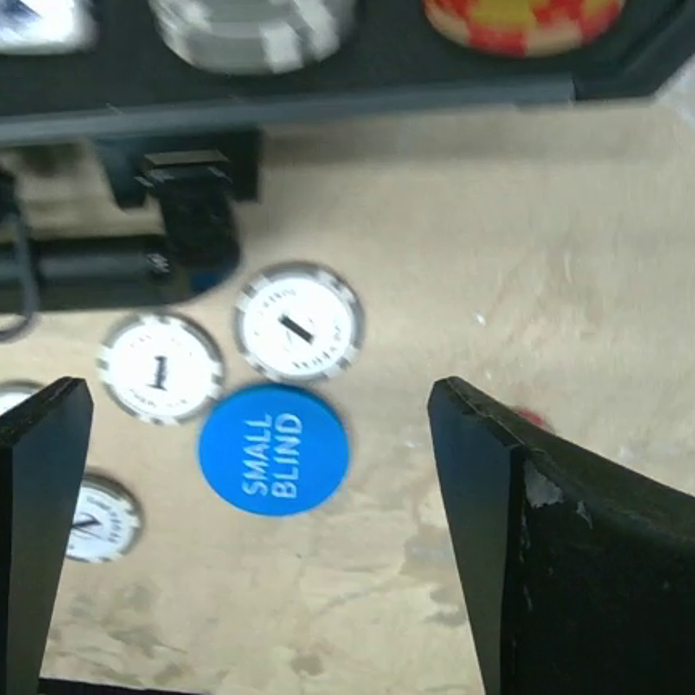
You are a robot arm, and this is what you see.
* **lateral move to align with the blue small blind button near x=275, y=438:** Right: 0.2 in
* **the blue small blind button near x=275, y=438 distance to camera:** 9.0 in
